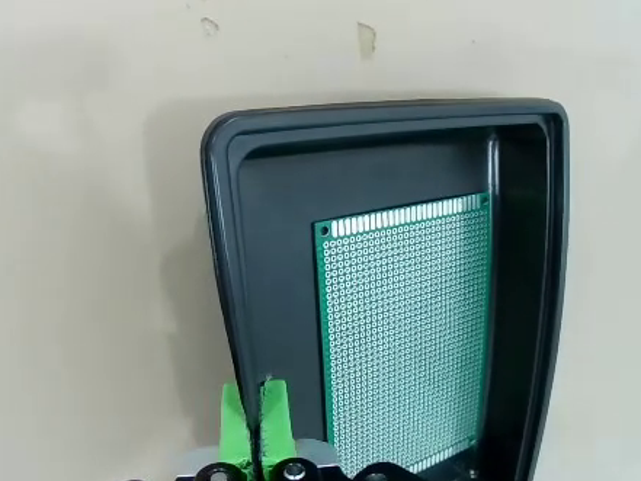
pixel (31,458) depth value (mm)	157
far object pixel (494,151) vs pixel (303,111)	pixel (494,151)
farther of pixel (303,166) and pixel (599,162)	pixel (599,162)
Euclidean distance pixel (303,111) to pixel (451,21) (mm)	96
sensor-to-pixel (220,257) distance (mm)	118
pixel (451,21) camera depth (mm)	185
